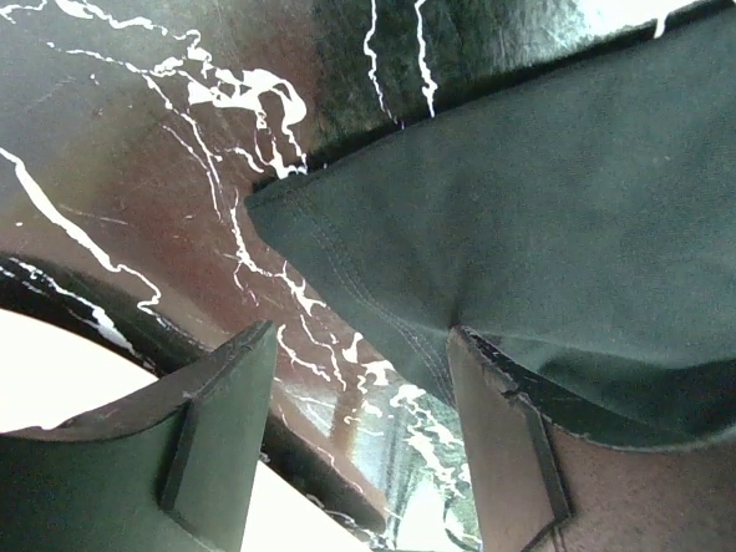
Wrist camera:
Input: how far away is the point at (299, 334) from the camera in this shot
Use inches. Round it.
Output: Approximately 8 inches
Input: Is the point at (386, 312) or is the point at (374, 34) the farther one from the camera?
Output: The point at (386, 312)
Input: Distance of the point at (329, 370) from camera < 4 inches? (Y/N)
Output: N
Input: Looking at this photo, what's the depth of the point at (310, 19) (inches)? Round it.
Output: Approximately 4 inches
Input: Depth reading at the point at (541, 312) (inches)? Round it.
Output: Approximately 6 inches
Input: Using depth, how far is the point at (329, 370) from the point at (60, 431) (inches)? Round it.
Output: Approximately 6 inches
